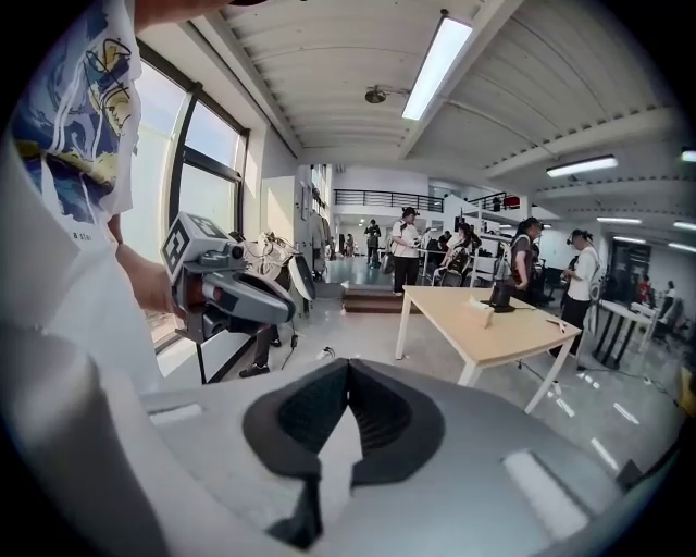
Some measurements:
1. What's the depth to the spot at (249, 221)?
5.7 ft
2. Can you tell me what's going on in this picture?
A wide fisheye view from a gripper shows a bright, open indoor workspace where several people stand around, with furniture on a shiny floor and large windows on the left.
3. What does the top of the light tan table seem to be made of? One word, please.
Wood
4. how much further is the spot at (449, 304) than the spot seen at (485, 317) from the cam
1.2 ft
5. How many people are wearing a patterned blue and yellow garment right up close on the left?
Just one
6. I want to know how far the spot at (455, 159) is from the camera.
8.2 ft
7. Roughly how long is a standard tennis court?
About 24 metres (78 feet)
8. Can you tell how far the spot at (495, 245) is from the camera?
14.4 ft
